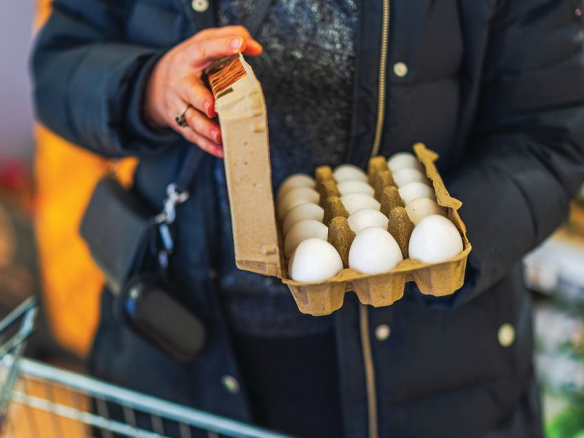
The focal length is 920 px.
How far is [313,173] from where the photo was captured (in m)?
1.08

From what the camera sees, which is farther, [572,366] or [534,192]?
[572,366]

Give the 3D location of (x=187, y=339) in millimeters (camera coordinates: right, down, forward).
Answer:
(-127, 147, 1109)

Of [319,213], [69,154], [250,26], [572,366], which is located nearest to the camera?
[319,213]

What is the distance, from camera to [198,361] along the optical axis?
1.18m

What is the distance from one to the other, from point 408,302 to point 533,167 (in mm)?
213

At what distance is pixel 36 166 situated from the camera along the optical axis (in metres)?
2.76

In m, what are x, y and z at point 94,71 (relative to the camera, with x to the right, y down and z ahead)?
(-0.23, -0.17, 1.05)

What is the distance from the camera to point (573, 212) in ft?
5.65

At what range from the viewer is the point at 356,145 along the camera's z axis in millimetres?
1054

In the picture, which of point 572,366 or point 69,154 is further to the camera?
point 69,154

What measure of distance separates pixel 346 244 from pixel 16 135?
2.59 meters

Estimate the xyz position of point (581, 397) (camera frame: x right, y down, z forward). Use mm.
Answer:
(587, 361, 1870)

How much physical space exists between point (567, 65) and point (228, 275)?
47 centimetres

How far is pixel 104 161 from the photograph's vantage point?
7.54 ft

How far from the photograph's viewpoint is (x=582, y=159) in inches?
42.9

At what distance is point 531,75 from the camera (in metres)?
1.06

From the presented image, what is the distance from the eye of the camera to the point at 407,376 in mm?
1111

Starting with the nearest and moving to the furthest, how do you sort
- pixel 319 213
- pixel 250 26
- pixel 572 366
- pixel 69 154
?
1. pixel 319 213
2. pixel 250 26
3. pixel 572 366
4. pixel 69 154

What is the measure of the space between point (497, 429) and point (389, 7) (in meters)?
0.56

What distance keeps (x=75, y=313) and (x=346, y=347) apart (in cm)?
158

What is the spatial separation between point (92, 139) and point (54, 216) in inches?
56.1
